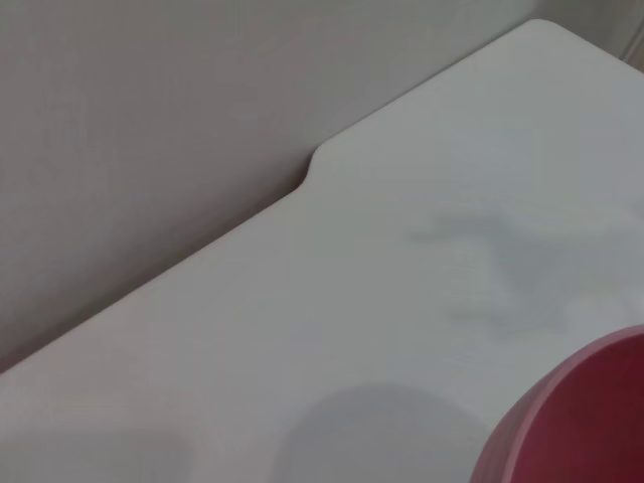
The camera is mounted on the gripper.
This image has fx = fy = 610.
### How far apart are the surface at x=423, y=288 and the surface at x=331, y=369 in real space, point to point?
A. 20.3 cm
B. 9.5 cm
B. 9.5 cm

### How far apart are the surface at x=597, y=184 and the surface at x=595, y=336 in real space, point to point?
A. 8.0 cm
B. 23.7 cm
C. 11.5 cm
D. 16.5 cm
D. 16.5 cm

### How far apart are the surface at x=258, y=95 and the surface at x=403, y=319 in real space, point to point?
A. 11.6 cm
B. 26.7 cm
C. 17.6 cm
C. 17.6 cm

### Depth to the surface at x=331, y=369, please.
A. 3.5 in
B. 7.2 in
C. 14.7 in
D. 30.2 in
C. 14.7 in

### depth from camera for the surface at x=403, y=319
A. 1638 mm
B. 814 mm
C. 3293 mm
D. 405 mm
D. 405 mm

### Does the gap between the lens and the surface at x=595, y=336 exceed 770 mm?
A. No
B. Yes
A. No

